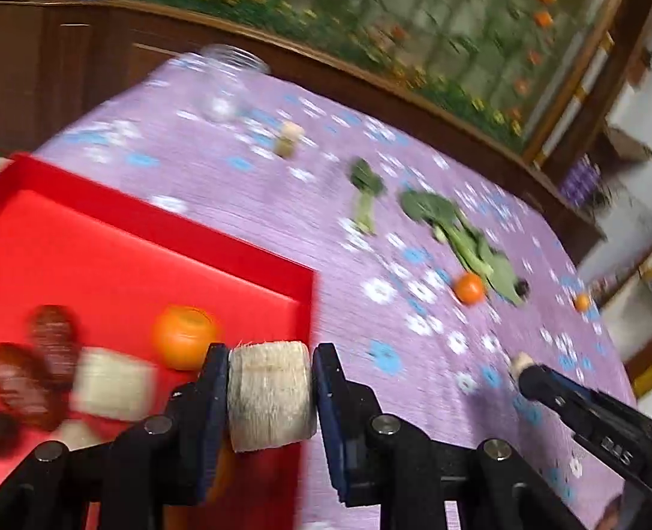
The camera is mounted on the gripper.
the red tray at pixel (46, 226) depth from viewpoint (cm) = 19.4
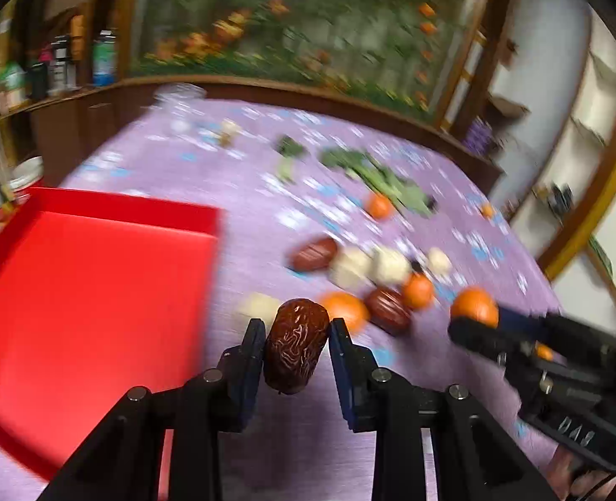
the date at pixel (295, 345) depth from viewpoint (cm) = 10.7
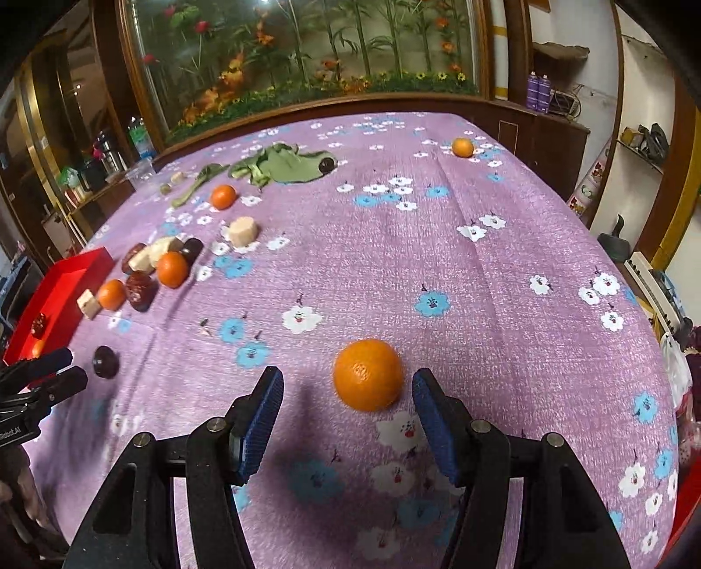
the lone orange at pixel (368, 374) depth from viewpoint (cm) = 11.3
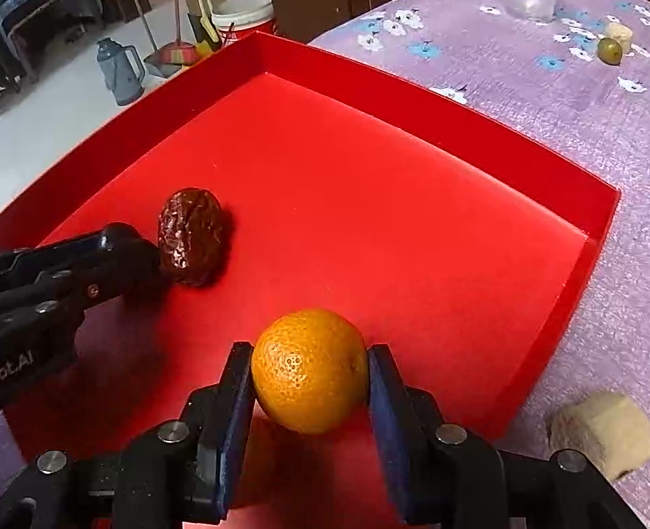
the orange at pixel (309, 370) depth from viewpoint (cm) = 9.9
